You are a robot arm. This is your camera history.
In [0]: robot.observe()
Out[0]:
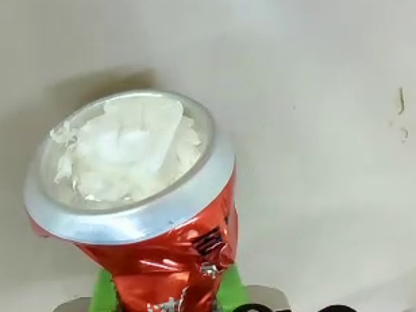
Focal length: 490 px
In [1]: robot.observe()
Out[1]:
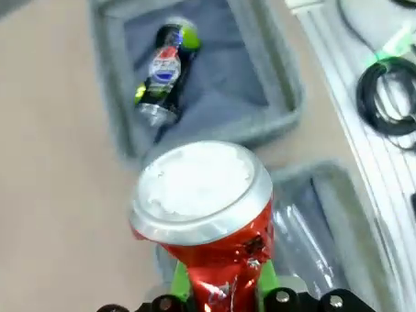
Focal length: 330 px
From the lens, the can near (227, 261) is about 11 cm away.
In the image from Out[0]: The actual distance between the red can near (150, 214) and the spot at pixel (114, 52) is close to 5 cm.
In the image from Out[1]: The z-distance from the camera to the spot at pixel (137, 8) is 47 cm.
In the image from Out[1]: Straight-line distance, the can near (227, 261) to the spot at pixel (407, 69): 62 cm.
